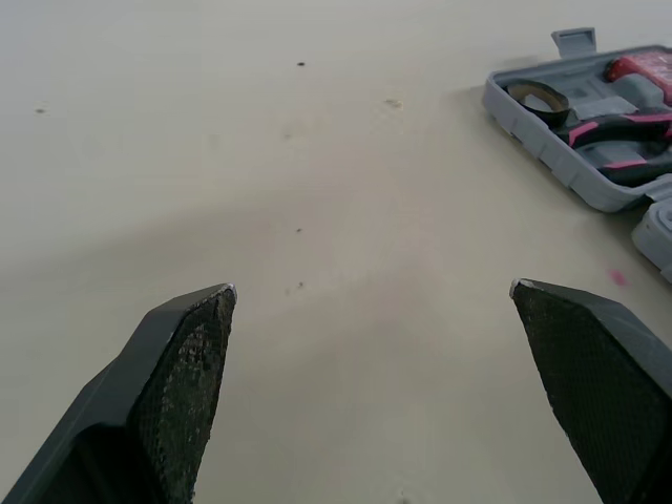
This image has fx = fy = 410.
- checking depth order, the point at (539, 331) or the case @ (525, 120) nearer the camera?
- the point at (539, 331)
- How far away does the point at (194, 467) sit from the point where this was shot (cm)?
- roughly 7.5 cm
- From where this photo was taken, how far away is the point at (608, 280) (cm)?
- roughly 18.5 cm
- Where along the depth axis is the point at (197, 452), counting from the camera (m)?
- roughly 0.076 m
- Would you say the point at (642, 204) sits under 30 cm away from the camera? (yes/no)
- yes
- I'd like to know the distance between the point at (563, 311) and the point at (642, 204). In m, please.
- roughly 0.174 m
